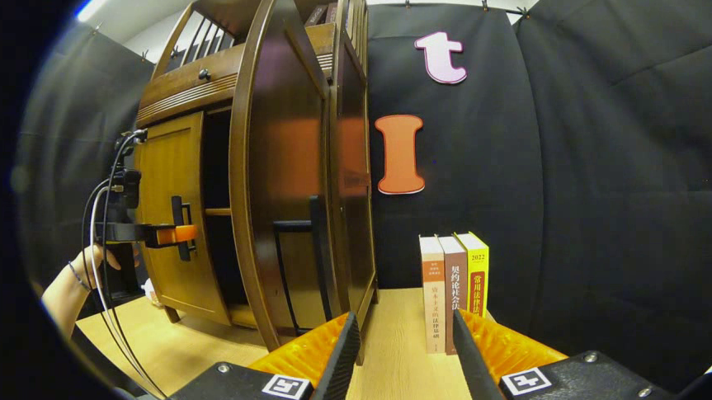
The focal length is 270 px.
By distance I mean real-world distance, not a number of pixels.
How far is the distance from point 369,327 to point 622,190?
35.54 inches

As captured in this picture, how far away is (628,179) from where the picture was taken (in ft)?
1.518

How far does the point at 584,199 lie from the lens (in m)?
0.654

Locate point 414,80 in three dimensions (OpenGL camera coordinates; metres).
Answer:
(0.213, 0.531, -0.915)

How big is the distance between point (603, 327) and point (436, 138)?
3.436ft

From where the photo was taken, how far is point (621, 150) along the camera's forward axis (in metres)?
0.475

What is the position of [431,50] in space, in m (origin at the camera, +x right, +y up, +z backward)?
(0.285, 0.698, -0.890)

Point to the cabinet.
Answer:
(257, 160)

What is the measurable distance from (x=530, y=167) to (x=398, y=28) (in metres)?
0.879

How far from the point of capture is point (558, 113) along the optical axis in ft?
2.403

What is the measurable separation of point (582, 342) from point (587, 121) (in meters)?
0.955

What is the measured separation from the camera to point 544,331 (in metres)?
0.779

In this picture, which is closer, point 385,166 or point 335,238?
point 335,238

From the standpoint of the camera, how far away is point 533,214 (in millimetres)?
849

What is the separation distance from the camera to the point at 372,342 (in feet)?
1.910

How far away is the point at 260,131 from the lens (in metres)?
0.159

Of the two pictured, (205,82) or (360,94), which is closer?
(205,82)

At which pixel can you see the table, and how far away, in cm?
[399, 383], 40.1 cm

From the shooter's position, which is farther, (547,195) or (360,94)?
(547,195)
